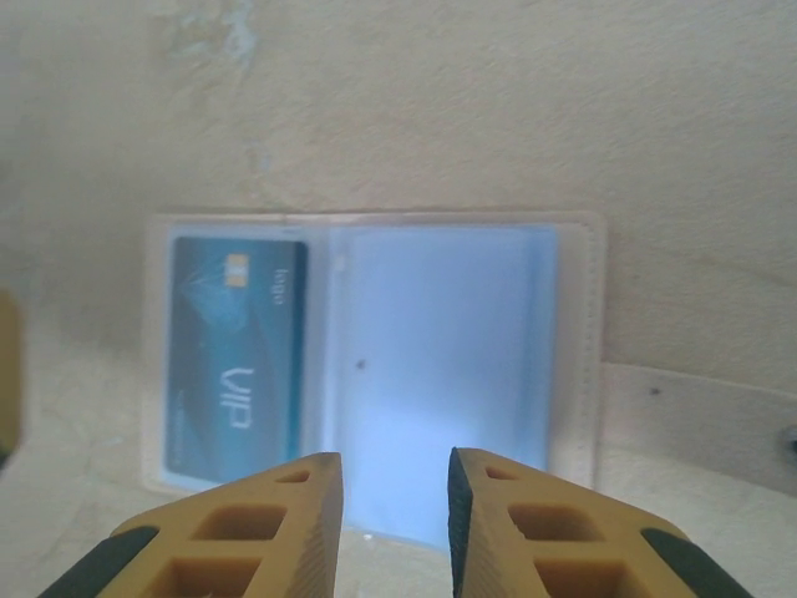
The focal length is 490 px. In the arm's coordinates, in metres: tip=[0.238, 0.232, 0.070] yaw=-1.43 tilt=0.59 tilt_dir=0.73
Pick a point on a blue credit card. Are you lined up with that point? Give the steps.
Blue credit card: pixel (237, 305)
Where the gripper would land: (463, 414)
Offset right in the picture ≈ -0.080 m
Offset up in the picture ≈ 0.032 m
Picture right, in the arm's axes = (cos(yaw), sin(yaw)) = (cos(-1.43), sin(-1.43)) = (0.140, -0.990)
Picture up, in the arm's axes = (-sin(yaw), cos(yaw)) = (0.990, 0.140)
Move = offset right × picture right + offset up × picture up = -0.080 × (0.140, -0.990) + 0.032 × (0.990, 0.140) = (0.020, 0.084) m
Goal = tip + move = (0.238, 0.232) + (0.020, 0.084) = (0.258, 0.316) m
Length of the move = √(0.020² + 0.084²) = 0.086 m
Lined up (within 0.02 m)? 0.086 ≥ 0.02, so no
